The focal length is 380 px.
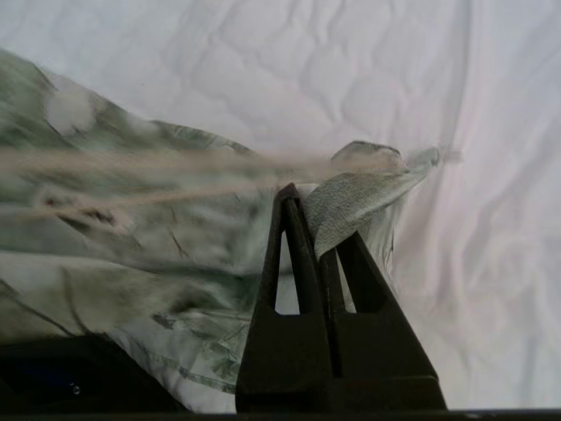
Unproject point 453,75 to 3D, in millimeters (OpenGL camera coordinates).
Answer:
(161, 127, -352)

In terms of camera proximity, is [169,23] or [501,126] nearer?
[501,126]

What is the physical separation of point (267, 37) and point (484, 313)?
1.221ft

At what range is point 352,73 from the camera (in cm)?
39.4

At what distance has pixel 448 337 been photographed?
36.2 centimetres

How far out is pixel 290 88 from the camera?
1.386ft

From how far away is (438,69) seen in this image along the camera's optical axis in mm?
358

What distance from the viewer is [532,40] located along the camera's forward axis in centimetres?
32.6

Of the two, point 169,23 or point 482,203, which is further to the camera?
point 169,23

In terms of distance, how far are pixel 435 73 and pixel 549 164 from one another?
0.424 feet

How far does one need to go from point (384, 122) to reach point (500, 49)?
4.61 inches

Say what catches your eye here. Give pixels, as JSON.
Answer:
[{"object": "shirt", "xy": [359, 192]}]

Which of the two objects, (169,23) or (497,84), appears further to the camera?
(169,23)

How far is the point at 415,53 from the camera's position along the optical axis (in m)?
0.367

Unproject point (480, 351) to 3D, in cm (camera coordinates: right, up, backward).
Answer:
(18.7, -13.2, -35.1)

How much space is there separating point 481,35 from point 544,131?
104 mm

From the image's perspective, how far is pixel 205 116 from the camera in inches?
18.19

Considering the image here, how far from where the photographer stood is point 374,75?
384mm
